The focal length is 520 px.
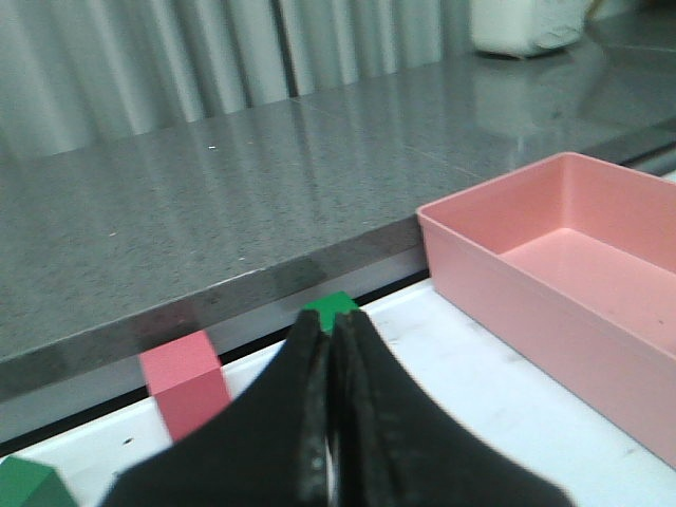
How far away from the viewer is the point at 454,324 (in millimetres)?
535

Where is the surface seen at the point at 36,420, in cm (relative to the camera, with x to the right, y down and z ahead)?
(-26.9, 17.0, 46.4)

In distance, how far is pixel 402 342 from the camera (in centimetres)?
52.2

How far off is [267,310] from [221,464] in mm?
474

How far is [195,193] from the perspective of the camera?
700 millimetres

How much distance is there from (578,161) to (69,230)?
2.061 feet

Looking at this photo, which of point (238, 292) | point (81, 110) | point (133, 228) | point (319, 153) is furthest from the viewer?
point (81, 110)

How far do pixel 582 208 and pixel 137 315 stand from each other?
20.86 inches

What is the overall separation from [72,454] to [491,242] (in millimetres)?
482

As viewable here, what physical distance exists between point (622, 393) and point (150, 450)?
37.8cm

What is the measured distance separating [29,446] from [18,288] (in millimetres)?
154

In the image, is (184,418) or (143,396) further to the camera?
(143,396)

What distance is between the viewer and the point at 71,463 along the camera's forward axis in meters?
0.44

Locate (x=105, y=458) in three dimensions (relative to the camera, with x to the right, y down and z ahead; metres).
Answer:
(-0.197, 0.193, 0.440)

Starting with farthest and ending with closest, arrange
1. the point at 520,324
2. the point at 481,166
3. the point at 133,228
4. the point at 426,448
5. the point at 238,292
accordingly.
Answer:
the point at 481,166 > the point at 133,228 > the point at 238,292 > the point at 520,324 > the point at 426,448

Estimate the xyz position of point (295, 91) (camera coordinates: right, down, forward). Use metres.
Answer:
(-0.095, -0.304, 1.136)

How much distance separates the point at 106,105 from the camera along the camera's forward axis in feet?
3.24

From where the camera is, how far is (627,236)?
1.994 ft

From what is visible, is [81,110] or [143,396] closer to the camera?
[143,396]

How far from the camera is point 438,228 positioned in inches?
20.56

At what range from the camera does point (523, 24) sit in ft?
3.53

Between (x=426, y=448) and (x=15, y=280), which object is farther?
(x=15, y=280)

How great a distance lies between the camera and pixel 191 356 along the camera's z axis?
452 mm
